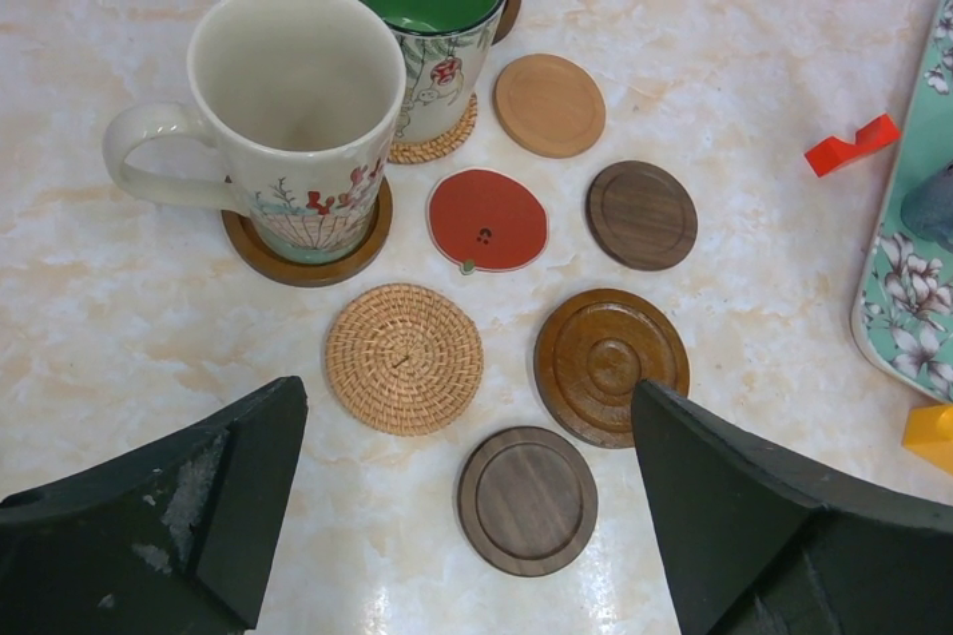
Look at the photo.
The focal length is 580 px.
1. Of the left or right border of the picture, which does the cup sit nearer to?
Left
2. Moving the cup the greatest distance sideways to touch a side border, which border, left or right, would it touch?
Right
